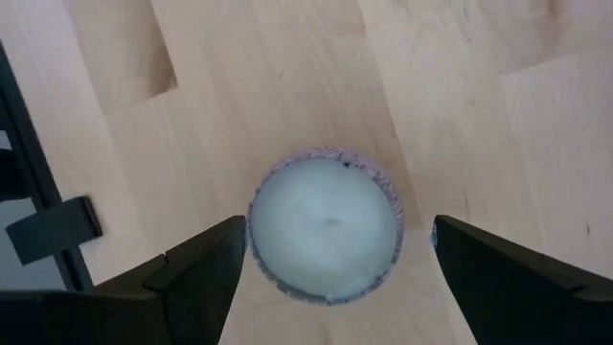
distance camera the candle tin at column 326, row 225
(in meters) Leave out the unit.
0.119

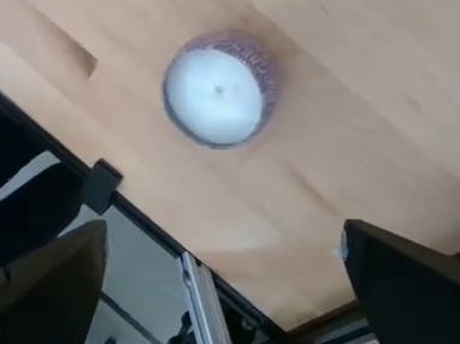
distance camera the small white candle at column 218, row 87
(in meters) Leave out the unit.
0.203

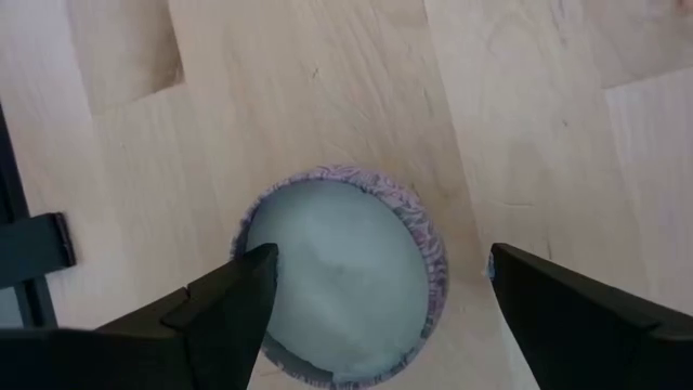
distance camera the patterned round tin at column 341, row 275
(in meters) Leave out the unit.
0.095

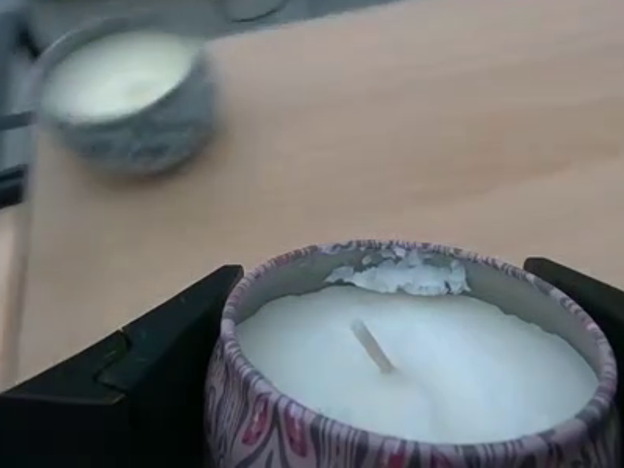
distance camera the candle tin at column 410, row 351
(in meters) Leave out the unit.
0.083

